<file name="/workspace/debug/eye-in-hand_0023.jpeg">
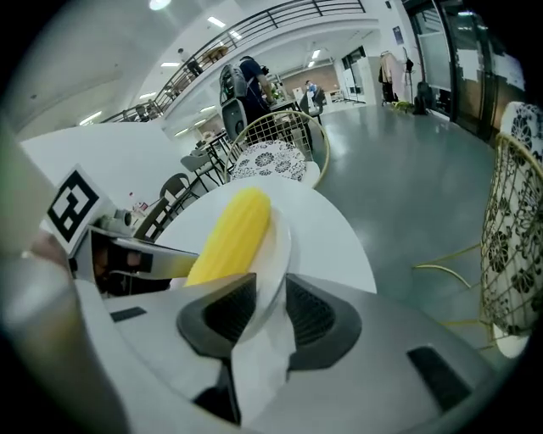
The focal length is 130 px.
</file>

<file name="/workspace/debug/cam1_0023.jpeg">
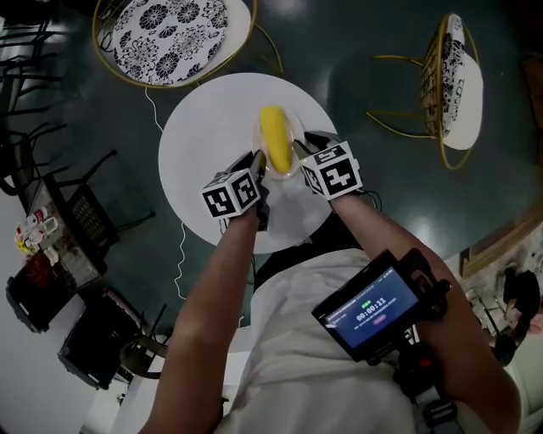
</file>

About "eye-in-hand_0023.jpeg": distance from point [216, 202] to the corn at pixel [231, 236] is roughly 0.202 m
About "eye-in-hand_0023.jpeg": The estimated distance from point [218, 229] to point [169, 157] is 3.526 m.
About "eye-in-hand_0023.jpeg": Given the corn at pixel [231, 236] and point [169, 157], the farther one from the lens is point [169, 157].
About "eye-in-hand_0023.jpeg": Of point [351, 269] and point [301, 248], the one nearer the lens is point [351, 269].
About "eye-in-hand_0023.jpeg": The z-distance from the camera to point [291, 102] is 1.247 m.
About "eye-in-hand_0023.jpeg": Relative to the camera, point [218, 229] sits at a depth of 0.129 m.
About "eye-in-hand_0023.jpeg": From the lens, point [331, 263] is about 0.108 m away.
